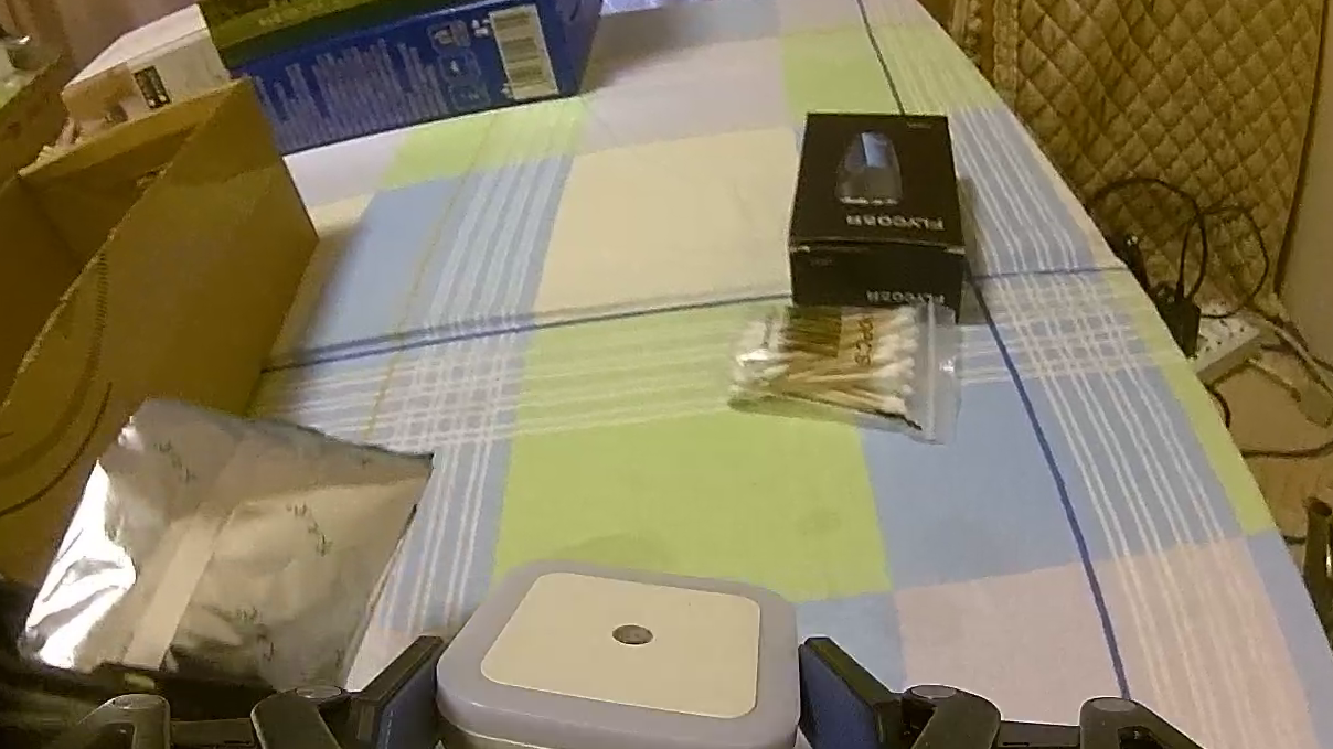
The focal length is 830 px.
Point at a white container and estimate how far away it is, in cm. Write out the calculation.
Pixel: (604, 701)
Edges: (438, 682), (797, 723)
Span in pixels = √((797 - 438)² + (723 - 682)²) = 361 px
True span ≈ 4.9 cm
Distance from the camera = focal length · true span / span in pixels = 830 · 4.9 / 361 = 11.3 cm
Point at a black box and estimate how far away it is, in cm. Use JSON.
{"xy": [874, 207], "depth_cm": 35.8}
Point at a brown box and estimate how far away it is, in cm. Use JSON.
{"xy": [138, 267], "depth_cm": 32.3}
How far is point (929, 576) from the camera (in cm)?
28.0
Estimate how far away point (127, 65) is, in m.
0.567
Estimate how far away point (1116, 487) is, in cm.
28.5
